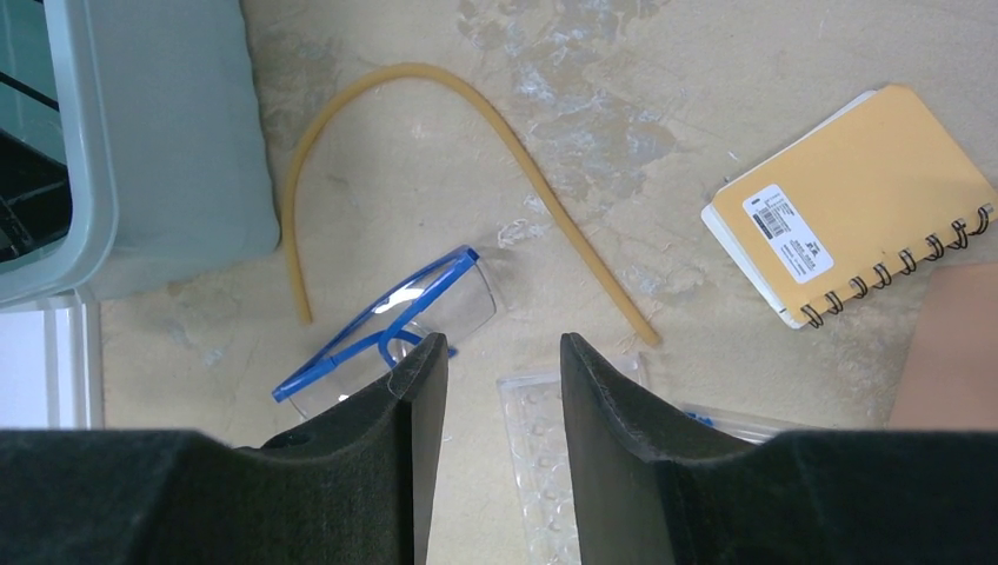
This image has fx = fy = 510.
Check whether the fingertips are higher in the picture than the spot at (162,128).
No.
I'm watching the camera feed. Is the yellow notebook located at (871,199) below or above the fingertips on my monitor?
In the picture, the yellow notebook located at (871,199) is above the fingertips.
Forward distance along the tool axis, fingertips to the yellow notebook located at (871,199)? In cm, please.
Still 10.8cm.
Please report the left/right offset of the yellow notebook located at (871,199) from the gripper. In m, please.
Best guess: 0.179m right.
